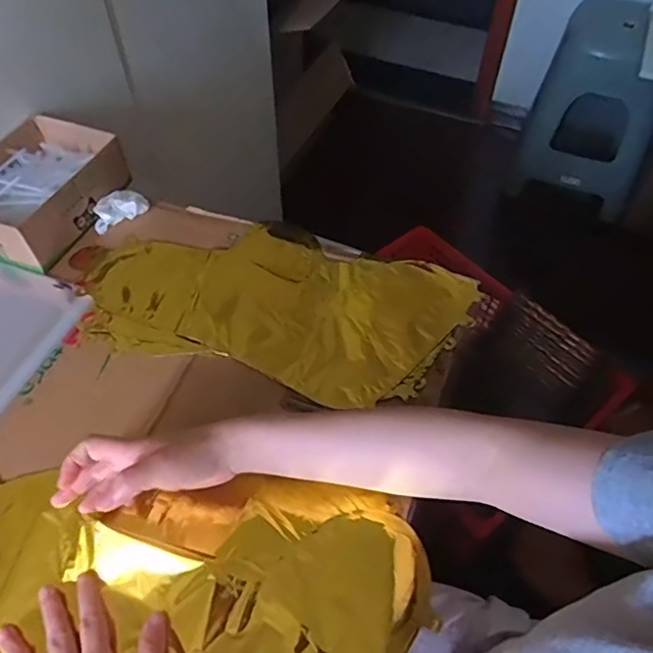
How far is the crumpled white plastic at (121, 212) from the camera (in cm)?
69.8
